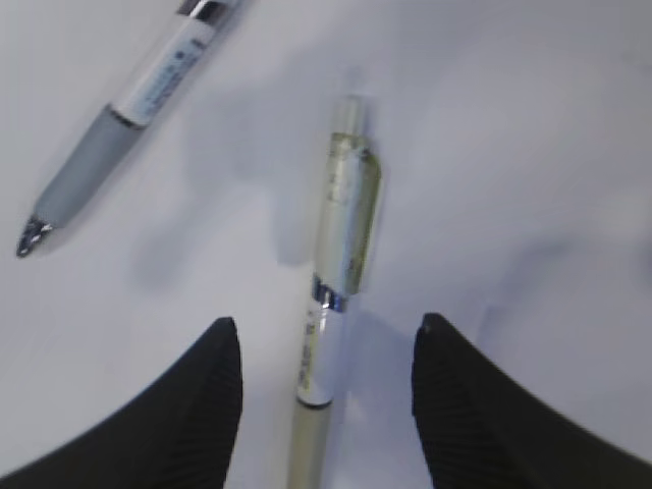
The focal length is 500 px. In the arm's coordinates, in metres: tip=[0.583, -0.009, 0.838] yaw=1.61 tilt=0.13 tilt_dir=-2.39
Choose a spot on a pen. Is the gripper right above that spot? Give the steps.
Pen: at (118, 126)
Where the gripper would land: (330, 272)
Gap right in the picture ≈ -0.061 m
Gap up in the picture ≈ 0.043 m
Picture right, in the arm's axes = (cos(yaw), sin(yaw)) = (cos(1.61), sin(1.61)) = (-0.039, 0.999)
Picture up, in the arm's axes = (-sin(yaw), cos(yaw)) = (-0.999, -0.039)
Move = gap right * picture right + gap up * picture up = -0.061 * (-0.039, 0.999) + 0.043 * (-0.999, -0.039) = (-0.041, -0.063) m
Goal = tip + move = (0.583, -0.009) + (-0.041, -0.063) = (0.542, -0.072) m
Distance to move = sqrt((-0.041)^2 + (-0.063)^2) = 0.075 m
Lined up (within 0.02 m)? 0.075 >= 0.02, so no
